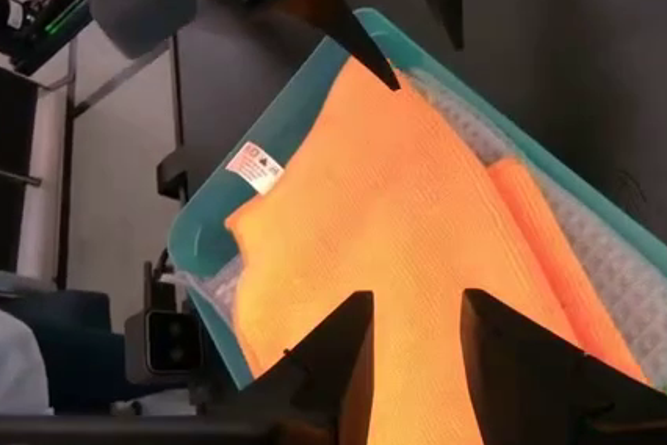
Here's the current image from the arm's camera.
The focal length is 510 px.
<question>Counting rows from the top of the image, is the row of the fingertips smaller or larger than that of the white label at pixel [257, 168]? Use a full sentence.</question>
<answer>The row number is larger for the fingertips.</answer>
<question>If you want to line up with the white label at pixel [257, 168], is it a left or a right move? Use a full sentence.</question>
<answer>Horizontally, the white label at pixel [257, 168] is offset from the gripper to the left.</answer>
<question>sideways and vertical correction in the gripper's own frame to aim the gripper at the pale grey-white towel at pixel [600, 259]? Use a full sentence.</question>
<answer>It's 3.3 in right and 1.1 in down in the gripper's frame.</answer>
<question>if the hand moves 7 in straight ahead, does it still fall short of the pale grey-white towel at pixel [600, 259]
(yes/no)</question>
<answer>No.</answer>
